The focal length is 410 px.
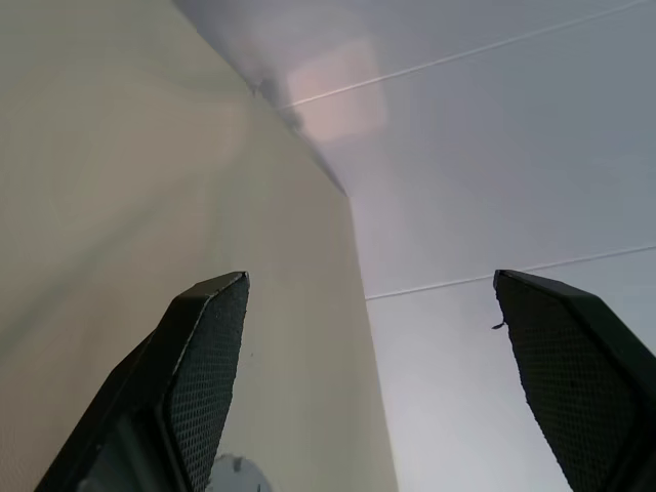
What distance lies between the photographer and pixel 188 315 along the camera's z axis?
71 mm

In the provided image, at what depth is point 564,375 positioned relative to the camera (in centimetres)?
7.4

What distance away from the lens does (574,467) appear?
0.235 feet

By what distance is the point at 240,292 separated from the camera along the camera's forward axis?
98mm

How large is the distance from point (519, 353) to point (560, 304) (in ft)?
0.077

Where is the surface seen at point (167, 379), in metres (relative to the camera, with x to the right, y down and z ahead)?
(-0.024, 0.020, 0.060)

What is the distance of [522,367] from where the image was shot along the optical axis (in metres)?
0.092

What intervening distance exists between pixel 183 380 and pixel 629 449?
6.8 cm

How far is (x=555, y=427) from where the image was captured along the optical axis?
0.077 metres

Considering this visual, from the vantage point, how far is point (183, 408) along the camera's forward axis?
0.063 metres

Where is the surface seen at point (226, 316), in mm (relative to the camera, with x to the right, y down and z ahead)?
(-21, 14, 85)

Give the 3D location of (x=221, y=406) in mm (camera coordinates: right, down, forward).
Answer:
(-21, 32, 81)

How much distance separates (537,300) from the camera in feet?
0.273

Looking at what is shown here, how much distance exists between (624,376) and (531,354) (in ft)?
0.087

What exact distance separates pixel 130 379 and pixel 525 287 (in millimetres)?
80

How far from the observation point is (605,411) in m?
0.064
